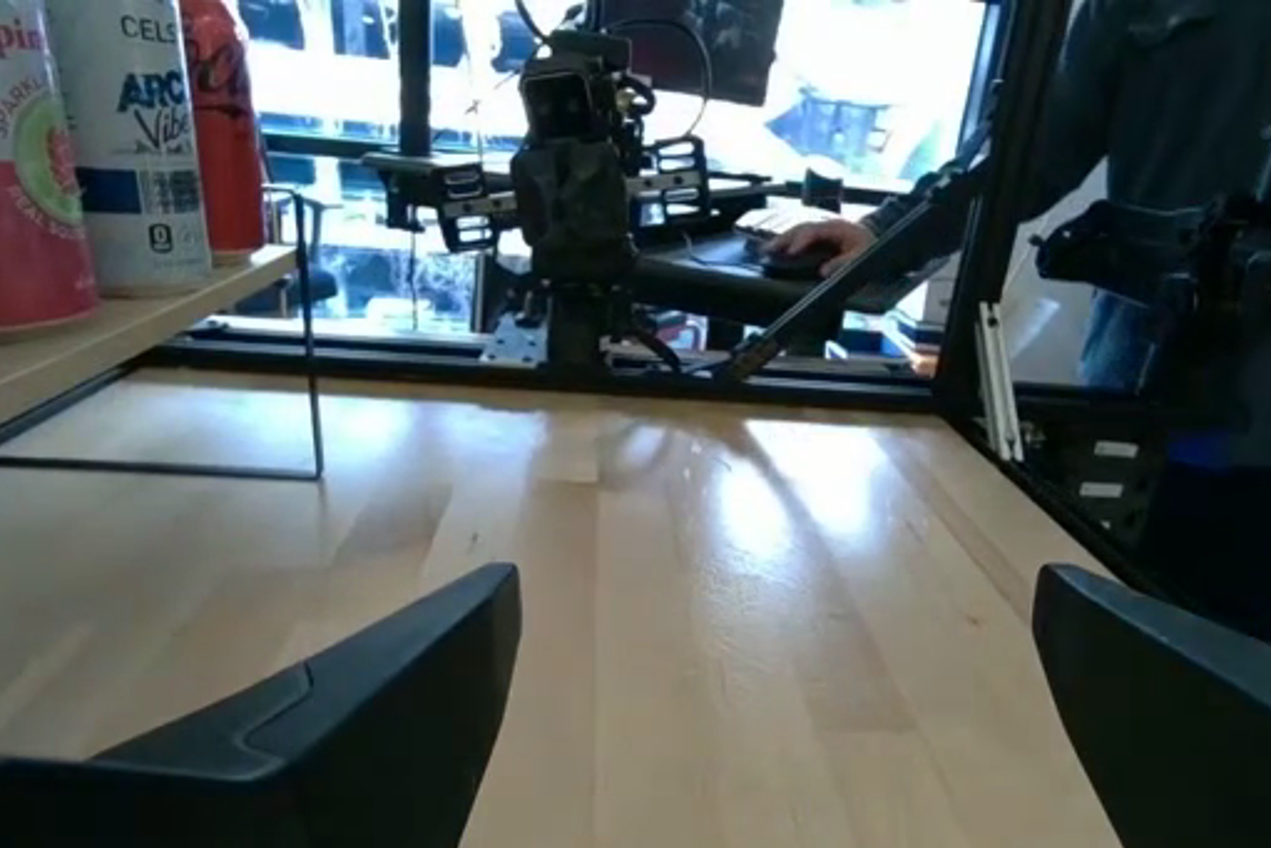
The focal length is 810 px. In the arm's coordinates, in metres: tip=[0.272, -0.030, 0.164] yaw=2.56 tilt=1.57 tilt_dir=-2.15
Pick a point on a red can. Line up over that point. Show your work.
Red can: pixel (225, 200)
Where the gripper would land: below the picture
Offset right in the picture ~ -0.245 m
Offset up in the picture ~ 0.308 m
Picture right, in the arm's axes = (cos(yaw), sin(yaw)) = (cos(2.56), sin(2.56)) = (-0.836, 0.549)
Picture up, in the arm's axes = (-sin(yaw), cos(yaw)) = (-0.549, -0.836)
Move = offset right * picture right + offset up * picture up = -0.245 * (-0.836, 0.549) + 0.308 * (-0.549, -0.836) = (0.036, -0.392) m
Goal = tip + move = (0.272, -0.030) + (0.036, -0.392) = (0.308, -0.422) m
Distance to move = sqrt(0.036**2 + (-0.392)**2) = 0.394 m
Lined up to begin with (within 0.02 m)? 0.394 >= 0.02, so no
